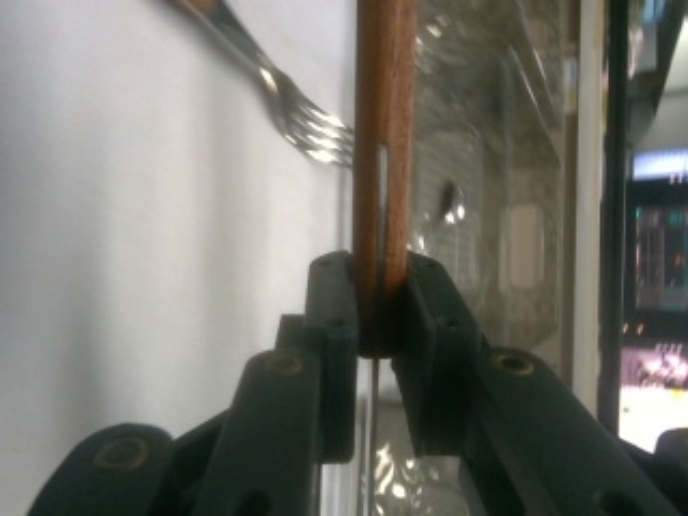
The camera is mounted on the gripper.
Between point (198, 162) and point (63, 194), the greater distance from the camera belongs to point (198, 162).
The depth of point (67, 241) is 4.6 inches.
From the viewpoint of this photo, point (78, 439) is 4.7 inches away.
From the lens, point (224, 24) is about 5.9 inches away.
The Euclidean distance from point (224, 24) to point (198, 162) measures 1.8 inches.
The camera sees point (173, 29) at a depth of 5.7 inches.
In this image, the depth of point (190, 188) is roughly 5.9 inches.
